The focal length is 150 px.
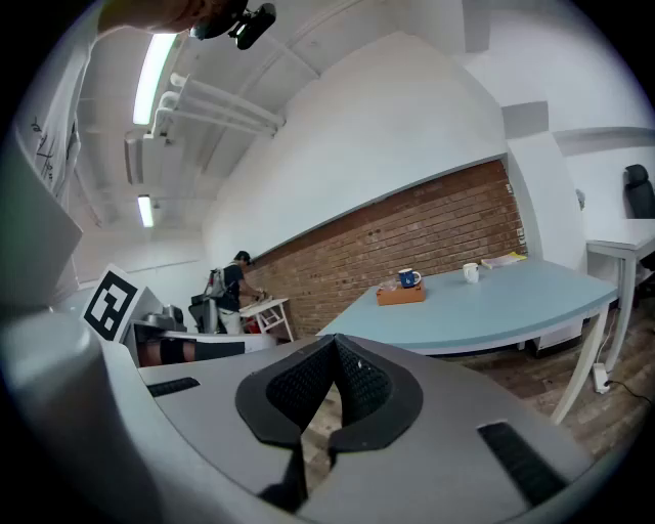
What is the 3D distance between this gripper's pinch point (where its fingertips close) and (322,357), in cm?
1.8

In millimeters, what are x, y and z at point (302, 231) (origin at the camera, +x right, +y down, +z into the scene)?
(-308, -280, 1480)

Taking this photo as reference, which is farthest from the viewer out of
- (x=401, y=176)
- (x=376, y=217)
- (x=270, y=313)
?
(x=270, y=313)

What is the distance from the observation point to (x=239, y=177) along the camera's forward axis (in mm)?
2077

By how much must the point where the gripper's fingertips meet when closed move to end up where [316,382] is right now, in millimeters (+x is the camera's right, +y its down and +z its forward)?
(-4, 23, -24)

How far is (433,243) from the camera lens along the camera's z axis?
100.2cm

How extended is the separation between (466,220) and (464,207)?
0.303 ft

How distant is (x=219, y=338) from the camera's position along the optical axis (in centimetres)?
10.3

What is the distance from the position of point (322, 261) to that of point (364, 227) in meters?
0.55

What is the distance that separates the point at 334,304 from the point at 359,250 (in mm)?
631

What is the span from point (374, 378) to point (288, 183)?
175.1 cm

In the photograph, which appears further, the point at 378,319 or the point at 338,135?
the point at 338,135

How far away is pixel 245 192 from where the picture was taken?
2.01 m

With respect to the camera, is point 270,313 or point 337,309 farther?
point 270,313

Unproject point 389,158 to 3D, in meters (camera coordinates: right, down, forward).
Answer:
(0.388, -0.720, 0.943)

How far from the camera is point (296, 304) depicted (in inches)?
74.83

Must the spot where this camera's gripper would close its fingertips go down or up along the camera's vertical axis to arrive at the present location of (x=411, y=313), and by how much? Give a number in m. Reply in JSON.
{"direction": "down", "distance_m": 0.173}

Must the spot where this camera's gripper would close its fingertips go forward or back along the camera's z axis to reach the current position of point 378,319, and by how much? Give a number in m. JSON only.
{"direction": "forward", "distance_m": 0.549}

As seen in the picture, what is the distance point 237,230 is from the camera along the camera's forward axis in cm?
225.6

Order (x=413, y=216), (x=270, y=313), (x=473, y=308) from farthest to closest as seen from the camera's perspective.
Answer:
(x=270, y=313) > (x=413, y=216) > (x=473, y=308)

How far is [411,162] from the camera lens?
2.853ft

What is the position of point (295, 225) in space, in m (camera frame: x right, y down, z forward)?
(-0.392, -0.352, 1.523)

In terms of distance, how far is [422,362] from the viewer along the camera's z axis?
68mm

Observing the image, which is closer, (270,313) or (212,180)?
(270,313)

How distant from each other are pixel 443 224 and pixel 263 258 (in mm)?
2184

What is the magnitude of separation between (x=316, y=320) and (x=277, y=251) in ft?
3.29

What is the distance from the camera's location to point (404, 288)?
745 mm
